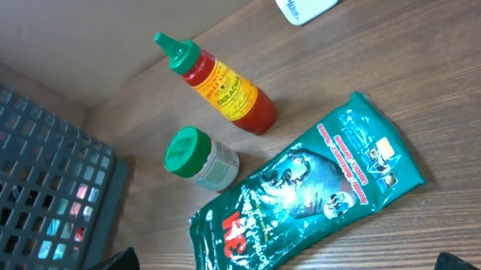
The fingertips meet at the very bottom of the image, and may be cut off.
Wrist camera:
(1) How far left/right must the TCP travel to sit in line with the green pouch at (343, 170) in millimeters? Just the number. Count right as positive.
Solution: +60
(2) The bottle at (239, 99): how far in front of the fingers, along the direction the hand points in millimeters? Just the number.
Solution: 308
(3) Relative to the gripper, how far over to the left or right is the green lid at (189, 149) in millimeters? Just the number. Positive means right.
Solution: -122
